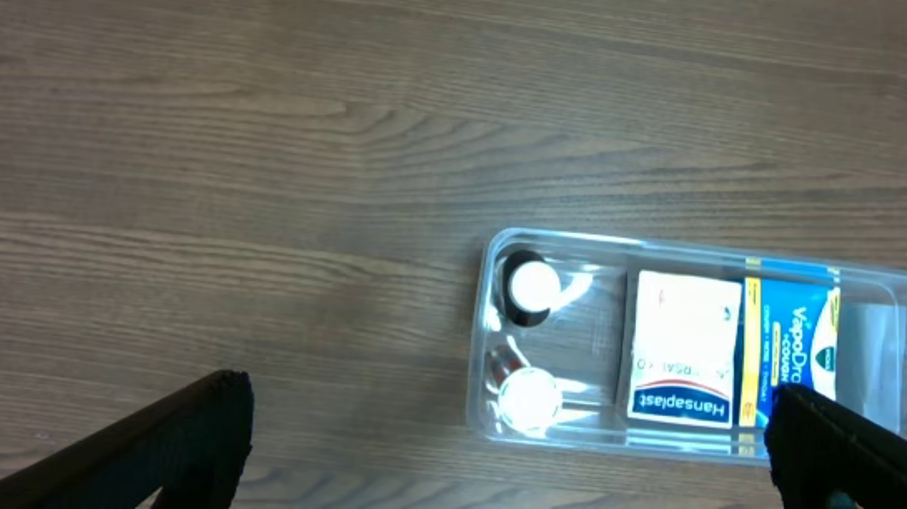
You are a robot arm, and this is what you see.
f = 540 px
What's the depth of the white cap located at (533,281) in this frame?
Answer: The camera is 31.9 cm from the white cap located at (533,281).
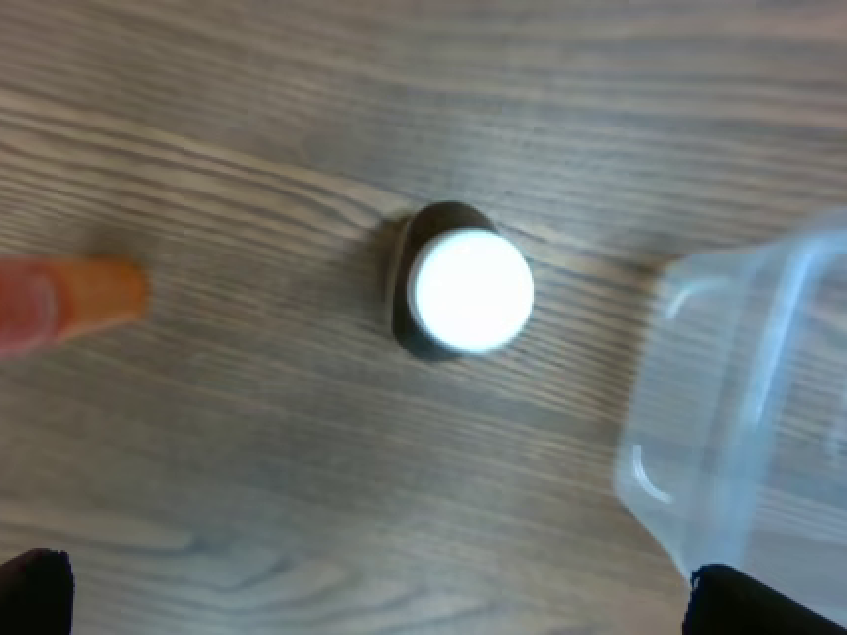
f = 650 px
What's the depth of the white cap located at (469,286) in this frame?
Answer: The camera is 15.6 cm from the white cap located at (469,286).
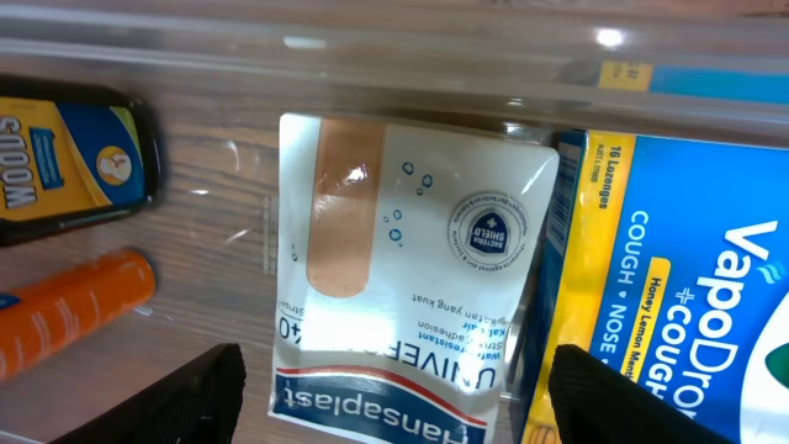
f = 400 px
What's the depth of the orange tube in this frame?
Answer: The camera is 14.3 cm from the orange tube.
